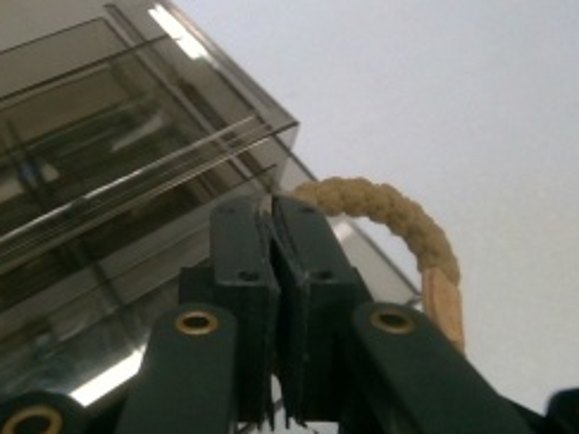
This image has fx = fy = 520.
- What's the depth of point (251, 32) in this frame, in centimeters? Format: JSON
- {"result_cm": 36.3}
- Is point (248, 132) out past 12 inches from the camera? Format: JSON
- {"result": false}
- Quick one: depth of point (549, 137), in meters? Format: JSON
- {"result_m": 0.359}
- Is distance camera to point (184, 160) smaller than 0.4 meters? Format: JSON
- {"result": true}
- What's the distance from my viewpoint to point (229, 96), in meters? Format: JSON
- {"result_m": 0.188}
